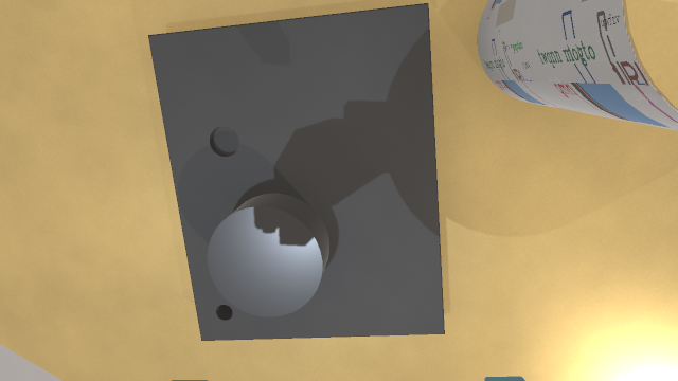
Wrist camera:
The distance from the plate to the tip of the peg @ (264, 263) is 2.2 centimeters.
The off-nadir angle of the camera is 15°.
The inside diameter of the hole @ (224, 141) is 1.3 centimeters.
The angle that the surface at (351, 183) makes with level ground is 0°.
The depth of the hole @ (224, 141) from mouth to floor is 0.4 centimeters.
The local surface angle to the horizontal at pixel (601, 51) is 90°.
